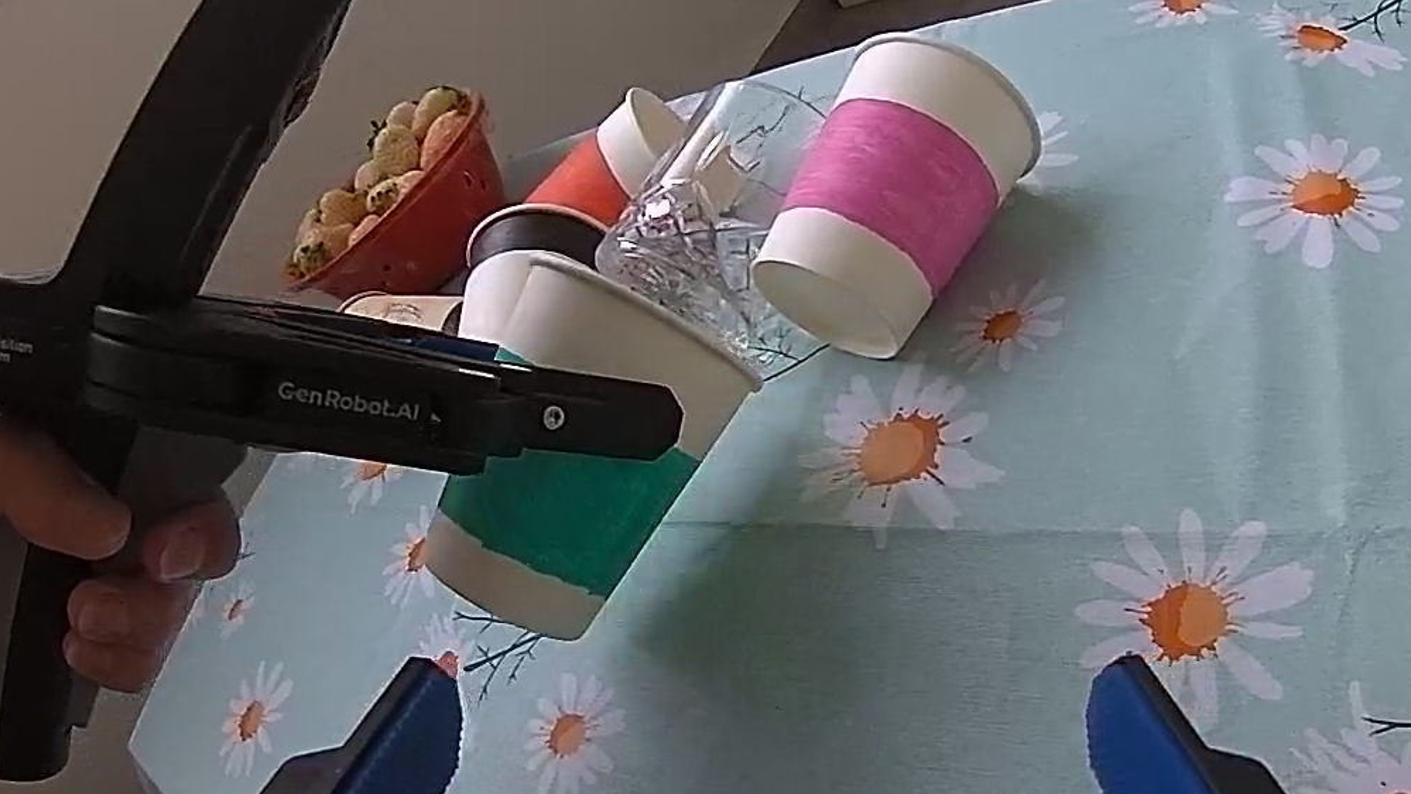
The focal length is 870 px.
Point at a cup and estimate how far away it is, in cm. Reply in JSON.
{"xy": [928, 137], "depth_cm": 25.2}
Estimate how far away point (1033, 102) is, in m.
0.331
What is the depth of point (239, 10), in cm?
13.4
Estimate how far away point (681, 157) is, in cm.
31.0
